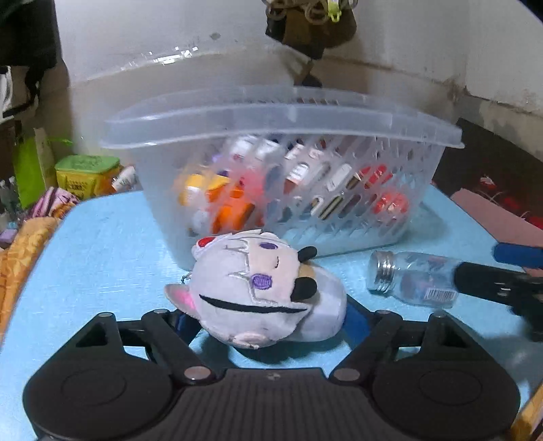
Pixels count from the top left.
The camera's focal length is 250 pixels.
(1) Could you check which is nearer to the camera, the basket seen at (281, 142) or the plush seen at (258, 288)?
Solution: plush
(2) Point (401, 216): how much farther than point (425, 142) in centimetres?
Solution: 7.2
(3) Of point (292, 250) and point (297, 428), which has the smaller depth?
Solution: point (297, 428)
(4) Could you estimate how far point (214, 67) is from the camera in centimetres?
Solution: 73.3
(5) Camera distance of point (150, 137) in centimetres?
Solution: 10.9
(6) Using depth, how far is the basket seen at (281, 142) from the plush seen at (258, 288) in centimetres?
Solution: 8.2
